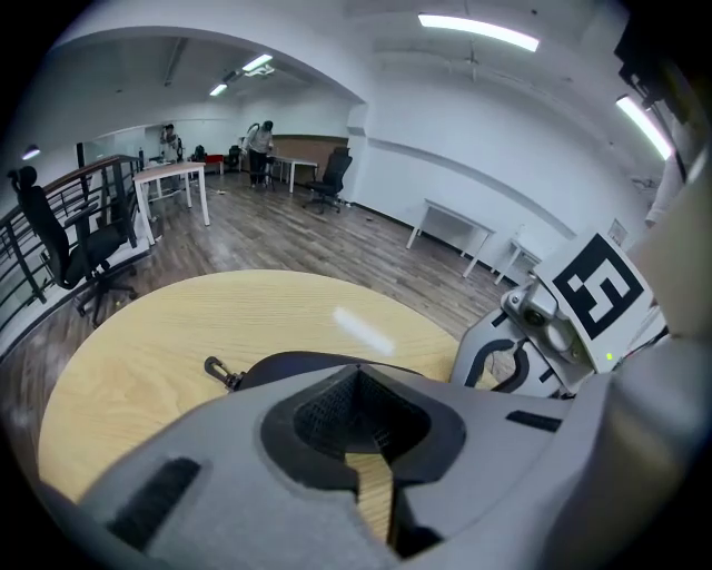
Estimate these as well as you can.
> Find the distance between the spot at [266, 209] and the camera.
2.39 metres
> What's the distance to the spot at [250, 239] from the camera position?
1.63 metres
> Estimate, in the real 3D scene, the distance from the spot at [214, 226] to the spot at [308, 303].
2.35 metres
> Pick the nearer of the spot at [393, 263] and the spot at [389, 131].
The spot at [393, 263]
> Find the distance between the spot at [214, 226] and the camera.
1.67 metres
